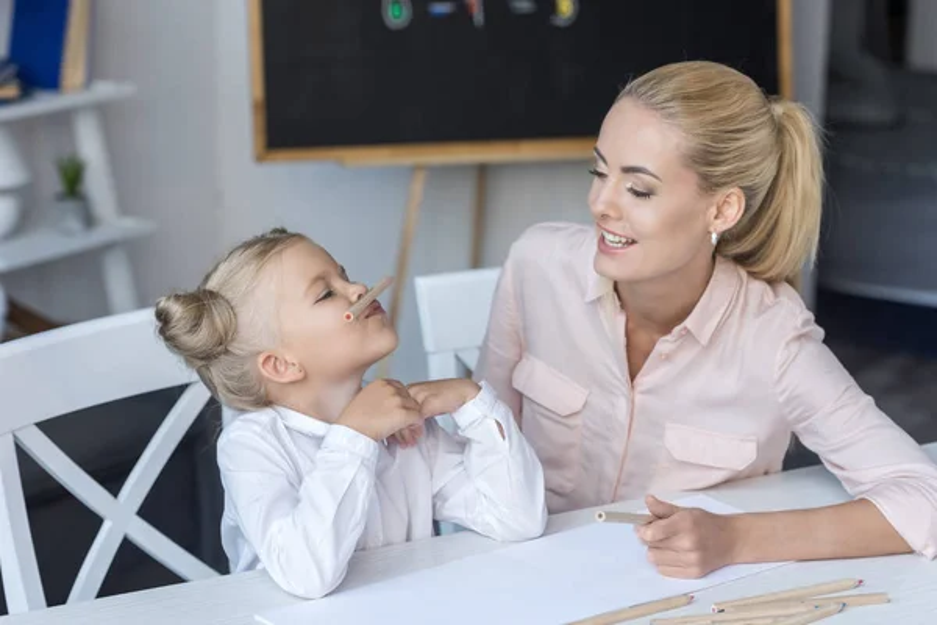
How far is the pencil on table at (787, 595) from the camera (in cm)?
170.3
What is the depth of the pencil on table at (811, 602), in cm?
169.5
